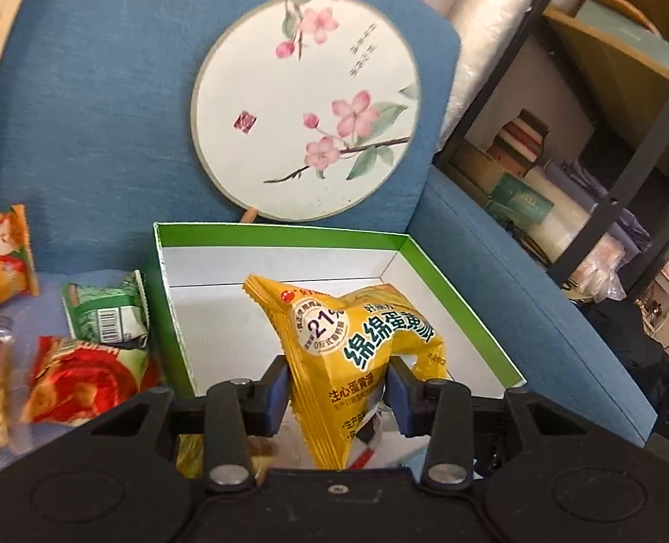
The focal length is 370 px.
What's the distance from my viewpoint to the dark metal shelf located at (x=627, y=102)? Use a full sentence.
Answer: From where the picture was taken, the dark metal shelf located at (x=627, y=102) is about 46.7 cm away.
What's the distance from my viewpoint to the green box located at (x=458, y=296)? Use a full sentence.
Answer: From where the picture was taken, the green box located at (x=458, y=296) is about 36.1 cm away.
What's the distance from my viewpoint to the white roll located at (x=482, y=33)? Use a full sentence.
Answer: From where the picture was taken, the white roll located at (x=482, y=33) is about 37.5 cm away.
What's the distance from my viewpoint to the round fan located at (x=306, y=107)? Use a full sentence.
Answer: From where the picture was taken, the round fan located at (x=306, y=107) is about 27.6 cm away.
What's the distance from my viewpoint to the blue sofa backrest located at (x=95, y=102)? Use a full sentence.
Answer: From where the picture was taken, the blue sofa backrest located at (x=95, y=102) is about 20.3 cm away.
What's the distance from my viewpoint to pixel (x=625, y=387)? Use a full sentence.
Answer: From where the picture was taken, pixel (x=625, y=387) is about 26.7 cm away.
